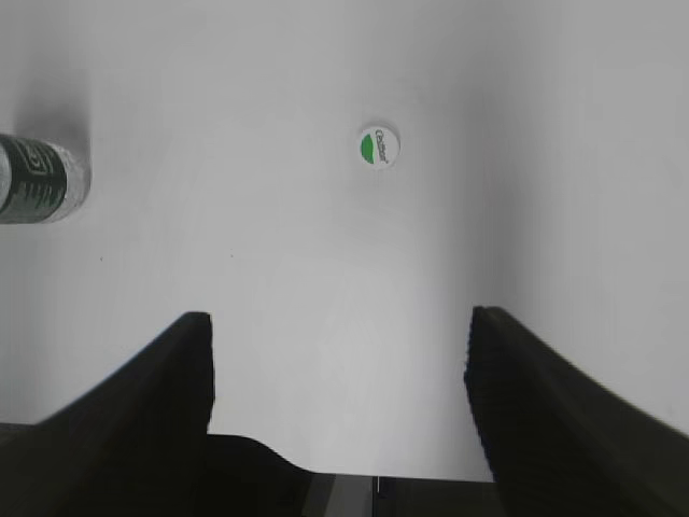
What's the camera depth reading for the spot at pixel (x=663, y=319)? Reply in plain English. Roughly 364 millimetres from the viewpoint.
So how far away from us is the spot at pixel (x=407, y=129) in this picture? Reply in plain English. 374 millimetres from the camera.
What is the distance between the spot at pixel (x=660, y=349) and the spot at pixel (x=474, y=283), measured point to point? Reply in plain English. It's about 133 millimetres.
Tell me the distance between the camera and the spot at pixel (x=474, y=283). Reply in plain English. 375 millimetres, roughly.
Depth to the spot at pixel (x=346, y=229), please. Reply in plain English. The depth is 382 millimetres.
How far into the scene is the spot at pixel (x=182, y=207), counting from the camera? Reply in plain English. Around 392 millimetres.
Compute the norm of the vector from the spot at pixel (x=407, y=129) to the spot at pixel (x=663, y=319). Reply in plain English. My estimate is 219 millimetres.
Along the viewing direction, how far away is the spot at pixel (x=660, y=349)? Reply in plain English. 366 millimetres from the camera.
